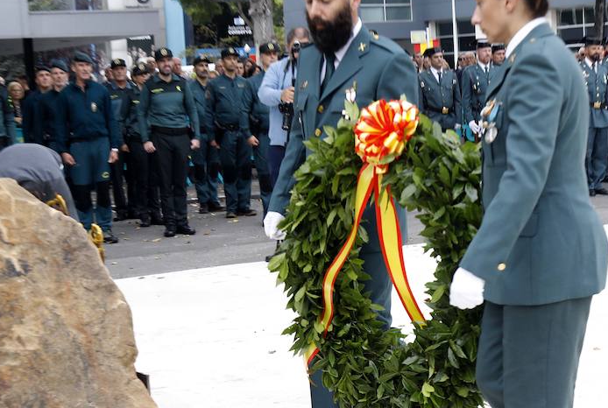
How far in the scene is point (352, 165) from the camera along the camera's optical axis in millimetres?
4815

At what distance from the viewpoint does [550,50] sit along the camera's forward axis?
3.82 meters

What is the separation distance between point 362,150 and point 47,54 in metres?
49.0

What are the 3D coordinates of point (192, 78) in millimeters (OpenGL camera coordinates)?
(-1482, 1675, -16908)

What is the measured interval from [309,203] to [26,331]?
128cm

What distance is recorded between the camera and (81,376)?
4200 millimetres

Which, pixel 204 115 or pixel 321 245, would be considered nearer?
pixel 321 245

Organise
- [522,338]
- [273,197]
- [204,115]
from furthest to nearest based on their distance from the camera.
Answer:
[204,115]
[273,197]
[522,338]

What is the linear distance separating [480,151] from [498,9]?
24.9 inches

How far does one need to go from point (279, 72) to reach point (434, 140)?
21.2 feet

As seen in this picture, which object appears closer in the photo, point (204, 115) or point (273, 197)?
point (273, 197)

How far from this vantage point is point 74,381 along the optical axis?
4.17 meters

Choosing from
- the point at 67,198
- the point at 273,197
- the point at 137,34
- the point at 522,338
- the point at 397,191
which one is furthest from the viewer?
the point at 137,34

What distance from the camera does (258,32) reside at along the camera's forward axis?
27.7m

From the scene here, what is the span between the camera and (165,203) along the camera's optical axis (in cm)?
1429

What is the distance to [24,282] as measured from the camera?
4186 millimetres

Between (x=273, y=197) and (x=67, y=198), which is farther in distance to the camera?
(x=67, y=198)

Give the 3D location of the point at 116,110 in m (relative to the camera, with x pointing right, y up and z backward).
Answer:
(-2.25, 1.12, -15.33)

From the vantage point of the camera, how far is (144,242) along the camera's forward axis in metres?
13.8

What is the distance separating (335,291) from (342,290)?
0.03 metres

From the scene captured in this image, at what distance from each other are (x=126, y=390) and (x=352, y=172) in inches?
47.6

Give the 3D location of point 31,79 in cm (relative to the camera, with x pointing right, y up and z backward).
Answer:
(-611, 279, -2876)

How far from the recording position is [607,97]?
1671 cm
